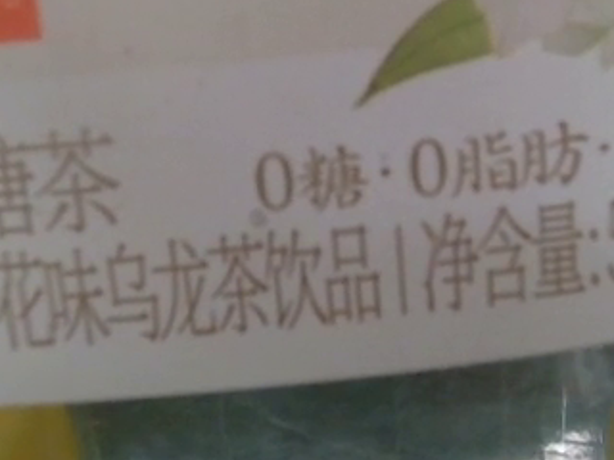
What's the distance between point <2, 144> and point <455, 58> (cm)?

Around 3.2 centimeters

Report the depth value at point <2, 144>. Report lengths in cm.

Around 5.3 centimeters

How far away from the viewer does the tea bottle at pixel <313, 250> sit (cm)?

Around 5.4 centimeters

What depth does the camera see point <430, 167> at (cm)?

Around 5.3 centimeters

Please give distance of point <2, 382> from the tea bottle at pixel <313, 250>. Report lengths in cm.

Around 2.5 centimeters

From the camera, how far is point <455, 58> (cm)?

Around 5.1 centimeters

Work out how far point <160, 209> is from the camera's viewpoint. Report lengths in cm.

Around 5.3 centimeters

